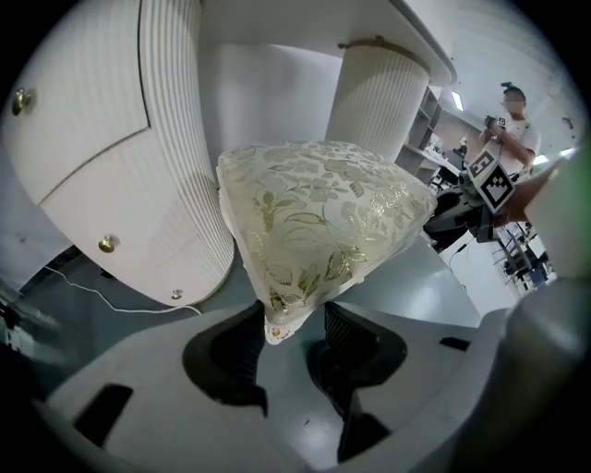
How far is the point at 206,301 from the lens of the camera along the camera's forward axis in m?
0.37

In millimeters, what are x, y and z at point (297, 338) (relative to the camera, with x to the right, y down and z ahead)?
(9, 286, 333)

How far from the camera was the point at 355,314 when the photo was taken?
2.76 inches

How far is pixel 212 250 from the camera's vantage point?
350 mm

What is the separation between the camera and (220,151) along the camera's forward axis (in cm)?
55.6

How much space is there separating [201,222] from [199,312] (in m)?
0.28

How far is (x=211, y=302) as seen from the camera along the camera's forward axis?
1.220 ft

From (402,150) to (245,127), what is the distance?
103.8cm

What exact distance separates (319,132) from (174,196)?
828mm

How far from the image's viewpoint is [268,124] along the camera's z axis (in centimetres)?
57.0

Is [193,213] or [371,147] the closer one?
[193,213]

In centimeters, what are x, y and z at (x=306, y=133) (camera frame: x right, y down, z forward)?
(6.6, -58.2, 68.9)

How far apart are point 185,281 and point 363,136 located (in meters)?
0.67

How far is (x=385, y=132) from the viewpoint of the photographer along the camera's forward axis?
335mm

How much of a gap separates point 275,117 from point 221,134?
0.894ft

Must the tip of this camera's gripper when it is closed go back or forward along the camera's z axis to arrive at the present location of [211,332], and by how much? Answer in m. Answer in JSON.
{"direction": "back", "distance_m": 0.056}

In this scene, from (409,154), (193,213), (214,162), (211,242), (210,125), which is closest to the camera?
(193,213)

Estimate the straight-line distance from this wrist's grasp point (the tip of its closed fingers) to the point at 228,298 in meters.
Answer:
0.38

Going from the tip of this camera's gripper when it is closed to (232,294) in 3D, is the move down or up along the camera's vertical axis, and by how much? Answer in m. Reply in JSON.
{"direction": "down", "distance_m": 0.133}

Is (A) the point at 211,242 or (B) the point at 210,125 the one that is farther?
(B) the point at 210,125

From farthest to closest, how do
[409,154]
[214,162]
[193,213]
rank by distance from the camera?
[409,154] > [214,162] > [193,213]

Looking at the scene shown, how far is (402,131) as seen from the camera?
1.097ft

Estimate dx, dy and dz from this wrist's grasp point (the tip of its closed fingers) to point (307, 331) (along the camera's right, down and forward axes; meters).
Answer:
(0.030, 0.217, 0.237)

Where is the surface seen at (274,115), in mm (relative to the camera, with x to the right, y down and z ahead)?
(-96, -584, 547)

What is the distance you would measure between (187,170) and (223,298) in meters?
0.37

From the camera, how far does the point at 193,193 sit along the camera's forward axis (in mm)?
245

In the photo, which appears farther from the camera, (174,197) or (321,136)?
(321,136)
